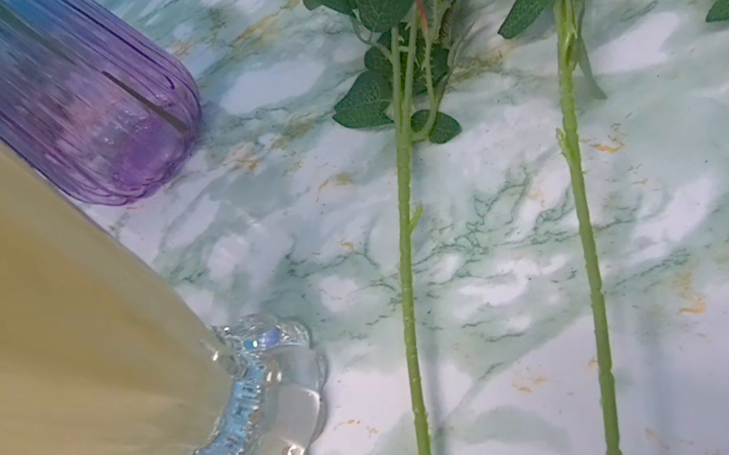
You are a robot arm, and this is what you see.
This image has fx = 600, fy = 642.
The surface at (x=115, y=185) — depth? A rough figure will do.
approximately 41 centimeters

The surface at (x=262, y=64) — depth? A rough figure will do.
approximately 43 centimeters

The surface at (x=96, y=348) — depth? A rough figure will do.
approximately 19 centimeters

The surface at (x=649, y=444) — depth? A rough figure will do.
approximately 18 centimeters

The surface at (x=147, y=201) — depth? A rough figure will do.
approximately 41 centimeters

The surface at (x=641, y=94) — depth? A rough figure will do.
approximately 25 centimeters

